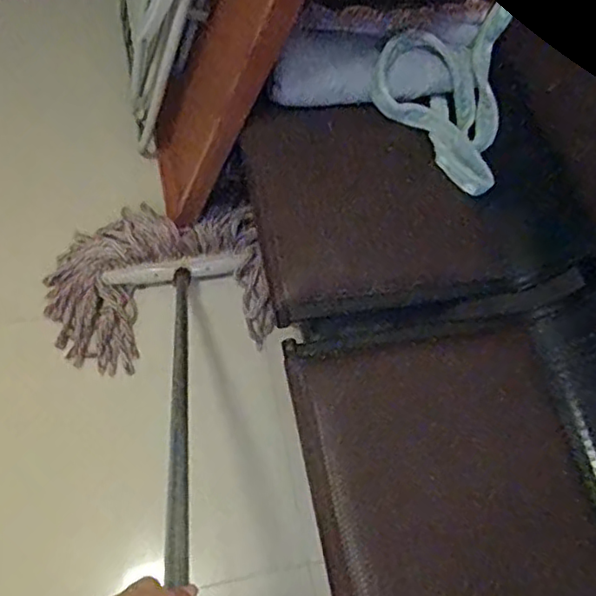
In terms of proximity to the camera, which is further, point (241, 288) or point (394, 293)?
point (241, 288)

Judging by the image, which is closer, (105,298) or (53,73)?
(105,298)

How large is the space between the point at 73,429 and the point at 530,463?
3.047ft

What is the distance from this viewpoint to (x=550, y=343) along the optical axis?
1109mm

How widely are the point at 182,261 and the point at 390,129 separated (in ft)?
1.851

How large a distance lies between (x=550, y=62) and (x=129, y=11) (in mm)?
1156

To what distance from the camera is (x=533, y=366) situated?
109.4 cm

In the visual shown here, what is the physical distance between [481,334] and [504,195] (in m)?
0.295

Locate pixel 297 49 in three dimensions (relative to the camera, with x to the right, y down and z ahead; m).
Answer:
(-0.001, -0.497, 1.262)

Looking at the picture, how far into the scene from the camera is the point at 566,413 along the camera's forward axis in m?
1.045

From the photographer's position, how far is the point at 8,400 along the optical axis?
1.392 metres

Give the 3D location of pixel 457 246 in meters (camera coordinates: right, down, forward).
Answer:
(0.320, -0.104, 1.264)

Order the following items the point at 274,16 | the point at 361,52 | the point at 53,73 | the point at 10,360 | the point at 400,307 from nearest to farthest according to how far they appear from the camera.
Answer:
1. the point at 274,16
2. the point at 400,307
3. the point at 361,52
4. the point at 10,360
5. the point at 53,73

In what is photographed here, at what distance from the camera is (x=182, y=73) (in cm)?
147.5

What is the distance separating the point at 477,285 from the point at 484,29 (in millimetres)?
527

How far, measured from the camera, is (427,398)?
108.1 centimetres

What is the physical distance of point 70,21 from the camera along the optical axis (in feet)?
6.184

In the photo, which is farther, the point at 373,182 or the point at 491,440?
the point at 373,182

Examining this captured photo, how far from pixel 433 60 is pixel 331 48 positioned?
0.697 feet

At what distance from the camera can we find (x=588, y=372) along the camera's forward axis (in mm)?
1064

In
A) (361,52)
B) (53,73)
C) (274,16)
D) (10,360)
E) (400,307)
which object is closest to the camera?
(274,16)

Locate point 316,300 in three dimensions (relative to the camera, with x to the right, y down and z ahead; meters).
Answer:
(0.033, 0.004, 1.121)

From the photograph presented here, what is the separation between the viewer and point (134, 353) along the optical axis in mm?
1417
